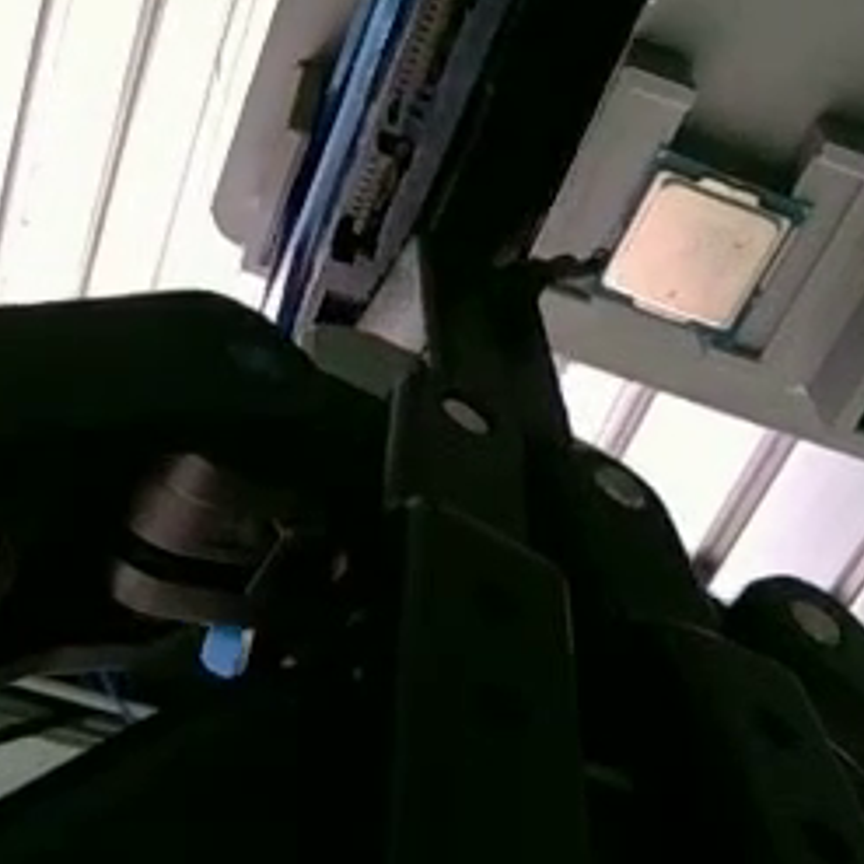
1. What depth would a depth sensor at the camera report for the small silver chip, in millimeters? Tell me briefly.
In camera coordinates, the small silver chip has a depth of 304 millimetres.
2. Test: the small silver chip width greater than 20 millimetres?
yep
